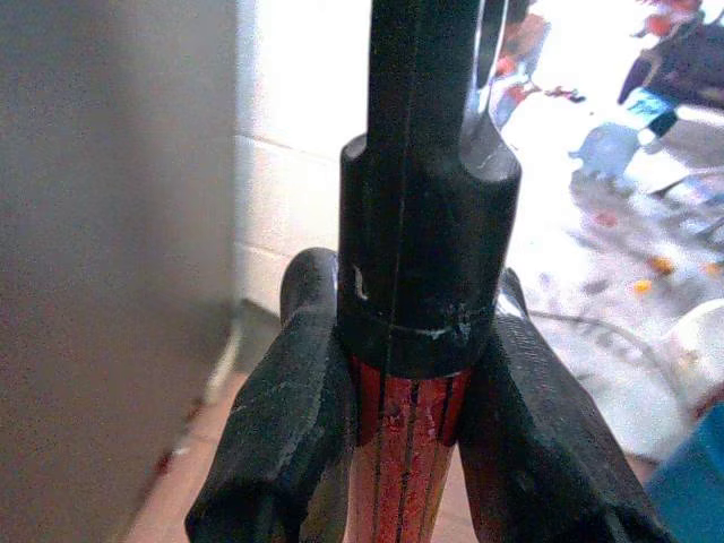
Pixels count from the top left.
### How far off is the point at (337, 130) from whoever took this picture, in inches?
Approximately 28.4 in

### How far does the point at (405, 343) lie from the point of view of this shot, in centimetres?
Approximately 6.4 cm

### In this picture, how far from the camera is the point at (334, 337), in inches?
Approximately 2.9 in

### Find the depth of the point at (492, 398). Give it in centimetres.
Approximately 6.5 cm

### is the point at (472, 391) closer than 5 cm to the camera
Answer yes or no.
No

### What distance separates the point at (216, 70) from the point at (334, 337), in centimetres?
Approximately 58.9 cm

